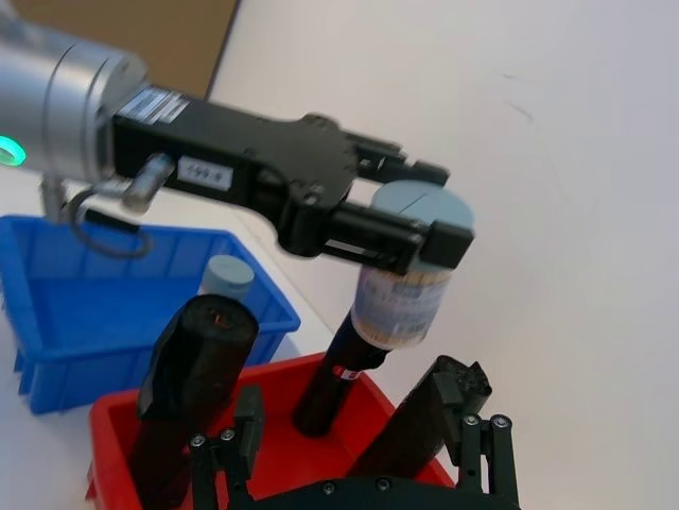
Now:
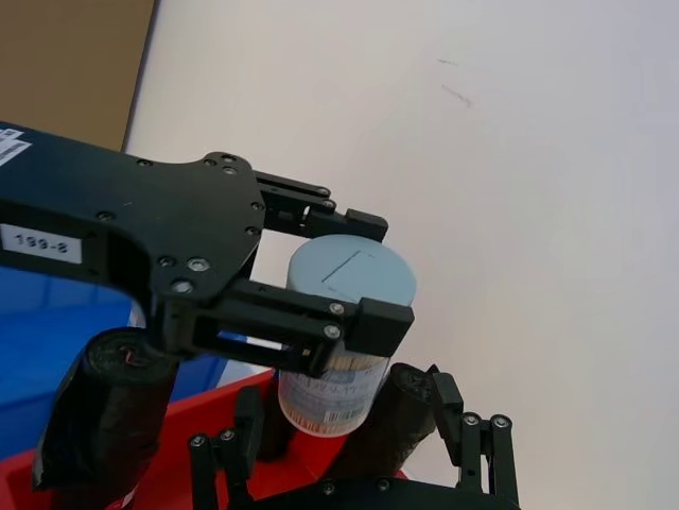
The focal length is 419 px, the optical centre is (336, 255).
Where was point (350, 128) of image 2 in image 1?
[411, 134]
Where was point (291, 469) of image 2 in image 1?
[332, 446]
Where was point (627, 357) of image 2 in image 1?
[671, 374]
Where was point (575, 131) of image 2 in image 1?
[635, 150]
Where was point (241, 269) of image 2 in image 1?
moved
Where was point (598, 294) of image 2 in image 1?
[646, 310]
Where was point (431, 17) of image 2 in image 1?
[499, 34]
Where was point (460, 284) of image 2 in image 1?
[507, 290]
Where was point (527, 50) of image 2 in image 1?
[593, 70]
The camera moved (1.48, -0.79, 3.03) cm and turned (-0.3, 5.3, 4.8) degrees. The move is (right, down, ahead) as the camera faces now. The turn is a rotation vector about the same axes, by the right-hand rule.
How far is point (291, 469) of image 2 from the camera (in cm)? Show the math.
Match in image 1: (332, 446)
Lens distortion: small
Without the rotation = (332, 446) rotated by (0.3, -5.3, -4.8) degrees = (309, 445)
Parallax in y = 445 - 469 = -24 px
Pixels from centre = 445 - 255 = 190 px
Depth = (focal length * move down - pixels from centre * move ahead) / parallax = (419 * (-0.79) - 190 * 3.03) / (-24) = (-331.01 - 575.7) / (-24) = -906.71 / (-24) = 37.8 cm
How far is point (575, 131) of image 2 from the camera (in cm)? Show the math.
Match in image 1: (635, 150)
Lens distortion: small
Without the rotation = (635, 150) rotated by (0.3, -5.3, -4.8) degrees = (571, 132)
Parallax in x = 571 - 575 = -4 px, too small to triangulate
Estimated depth ≈ 33.1 cm
